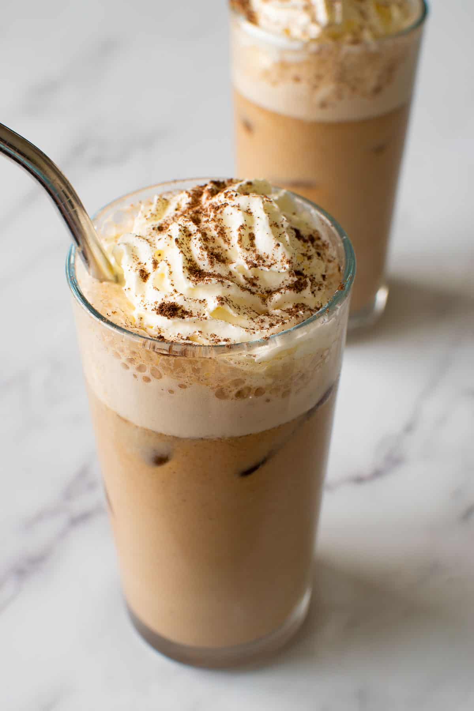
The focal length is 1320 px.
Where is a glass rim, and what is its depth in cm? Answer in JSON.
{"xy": [225, 346], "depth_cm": 36.2}
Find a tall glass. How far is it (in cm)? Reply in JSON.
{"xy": [212, 464], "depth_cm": 39.1}
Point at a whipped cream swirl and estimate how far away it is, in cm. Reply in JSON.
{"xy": [223, 263], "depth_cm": 39.0}
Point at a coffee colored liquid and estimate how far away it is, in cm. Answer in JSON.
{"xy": [213, 523], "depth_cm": 41.0}
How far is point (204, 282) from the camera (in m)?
0.38
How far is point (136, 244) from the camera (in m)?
0.40
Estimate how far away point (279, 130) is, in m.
0.56
